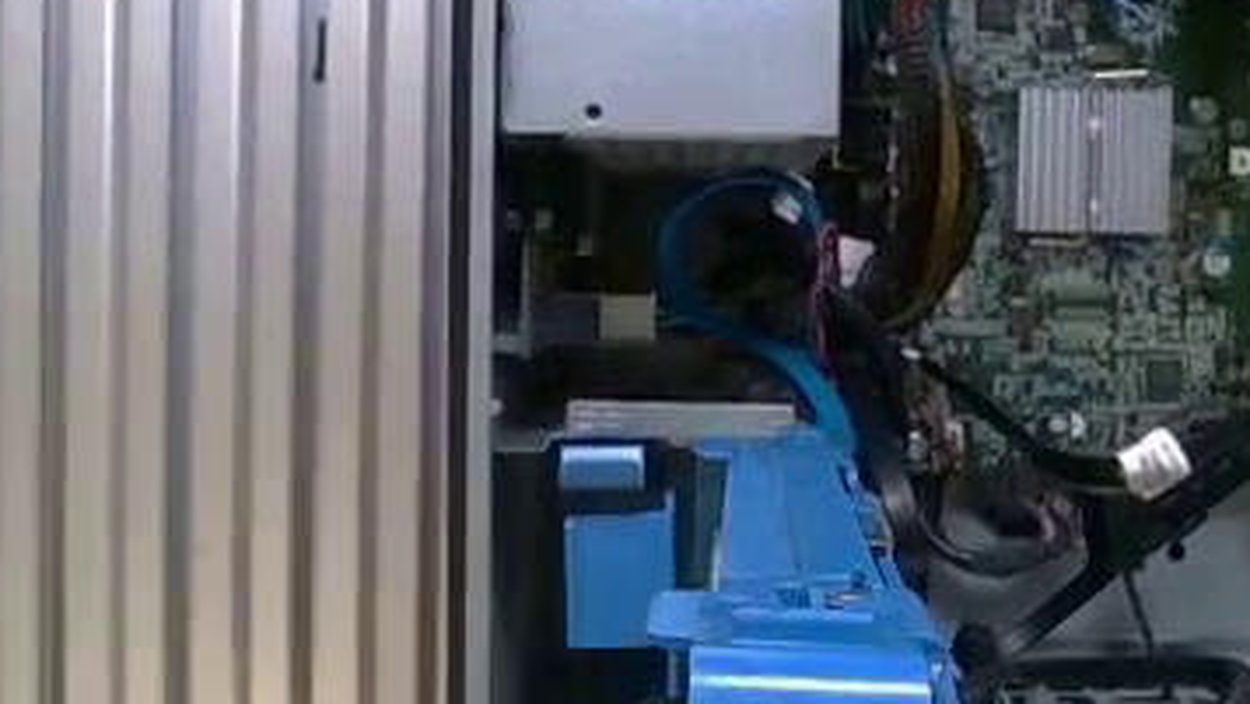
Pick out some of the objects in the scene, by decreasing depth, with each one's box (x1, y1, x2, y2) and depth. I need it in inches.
- black cable bundle: [826, 287, 1064, 578]; 13.0 in
- blue cable: [658, 172, 858, 455]; 13.0 in
- black cable bundle: [907, 350, 1124, 490]; 11.4 in

